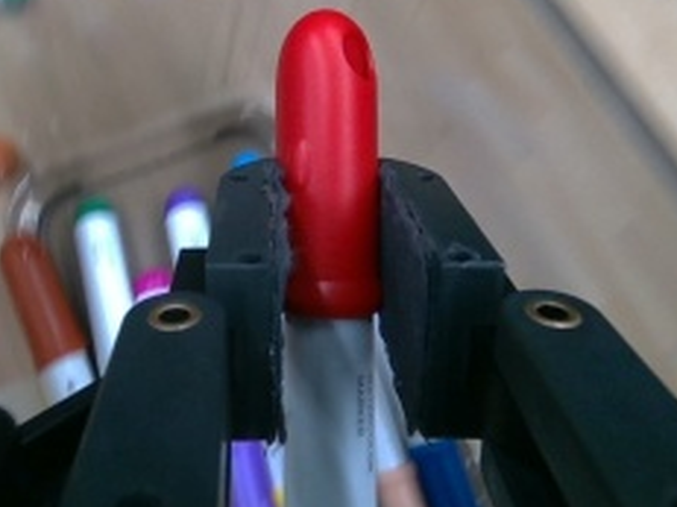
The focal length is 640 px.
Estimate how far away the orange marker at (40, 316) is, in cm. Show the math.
Physical size ≈ 1.5 cm
Edges: (23, 322), (67, 307)
Size in the image = √((67 - 23)² + (322 - 307)²) = 46 px
Distance = focal length × physical size / size in the image = 640 × 1.5 / 46 = 20.9 cm
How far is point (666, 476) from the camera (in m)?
0.047
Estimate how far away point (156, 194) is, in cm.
25.0
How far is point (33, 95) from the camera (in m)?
0.257
